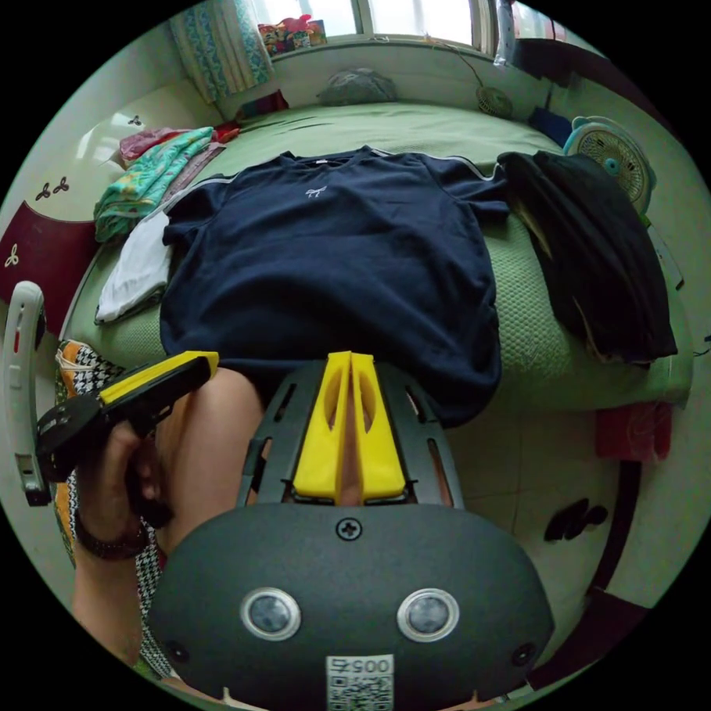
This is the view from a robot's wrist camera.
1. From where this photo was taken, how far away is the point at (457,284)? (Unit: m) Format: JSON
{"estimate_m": 0.212}
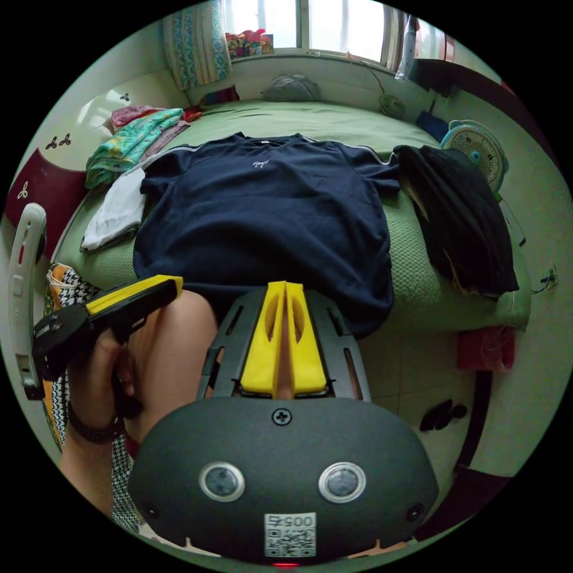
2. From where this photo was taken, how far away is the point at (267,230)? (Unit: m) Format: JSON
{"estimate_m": 0.238}
